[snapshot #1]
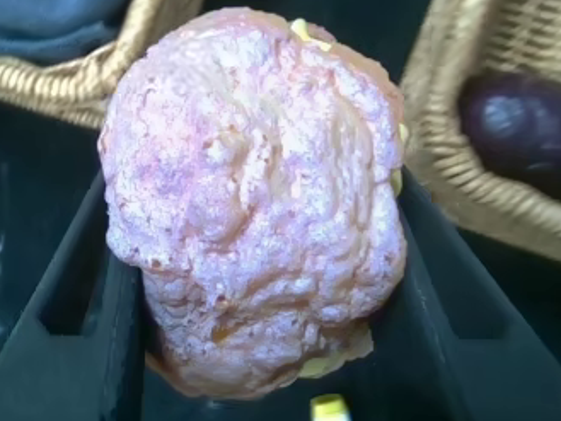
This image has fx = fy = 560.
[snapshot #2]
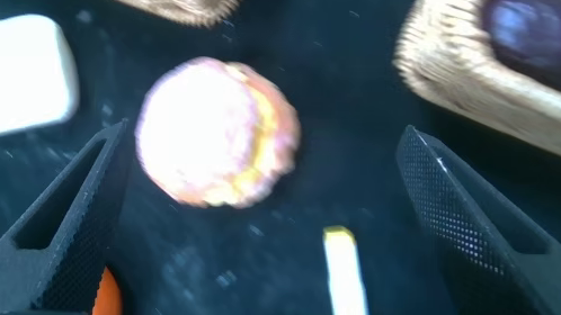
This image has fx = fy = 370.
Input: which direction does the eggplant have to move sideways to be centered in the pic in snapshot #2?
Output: left
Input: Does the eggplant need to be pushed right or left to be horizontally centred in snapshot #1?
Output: left
